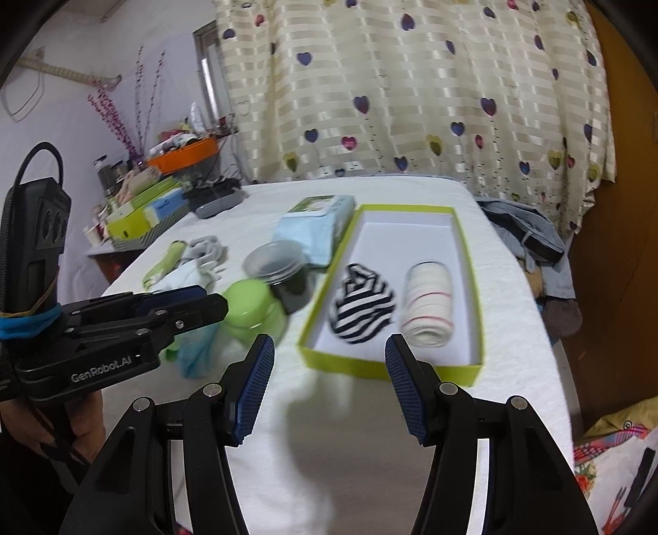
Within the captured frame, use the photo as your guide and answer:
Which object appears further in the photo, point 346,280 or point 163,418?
point 346,280

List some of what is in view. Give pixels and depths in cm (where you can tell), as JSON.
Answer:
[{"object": "clear-lidded dark jar", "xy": [280, 264]}, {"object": "pale blue wipes pack", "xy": [317, 231], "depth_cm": 30.8}, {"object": "zebra-striped roll", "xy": [362, 307], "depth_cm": 22.3}, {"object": "green-edged white box", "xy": [469, 288], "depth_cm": 23.5}]

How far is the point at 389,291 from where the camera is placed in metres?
0.239

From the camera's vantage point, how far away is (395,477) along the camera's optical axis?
13.1 centimetres

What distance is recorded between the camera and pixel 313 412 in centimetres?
18.4

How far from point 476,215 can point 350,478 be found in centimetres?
43.8

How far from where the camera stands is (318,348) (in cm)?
23.3

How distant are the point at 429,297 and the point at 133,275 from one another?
56.3cm

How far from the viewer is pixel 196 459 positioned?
0.147 feet

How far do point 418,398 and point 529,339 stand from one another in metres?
0.207

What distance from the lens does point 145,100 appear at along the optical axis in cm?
70.6

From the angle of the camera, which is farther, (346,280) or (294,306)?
(294,306)

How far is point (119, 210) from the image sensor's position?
542 mm

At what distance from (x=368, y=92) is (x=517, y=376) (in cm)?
79.0

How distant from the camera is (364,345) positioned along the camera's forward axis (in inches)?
8.92

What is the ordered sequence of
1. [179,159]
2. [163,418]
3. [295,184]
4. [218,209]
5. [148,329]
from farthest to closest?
[179,159] > [295,184] > [218,209] > [148,329] > [163,418]

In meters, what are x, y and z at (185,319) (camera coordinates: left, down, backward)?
(0.083, 0.025, -0.131)

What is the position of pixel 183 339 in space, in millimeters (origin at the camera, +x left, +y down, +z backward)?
(142, 62, -216)
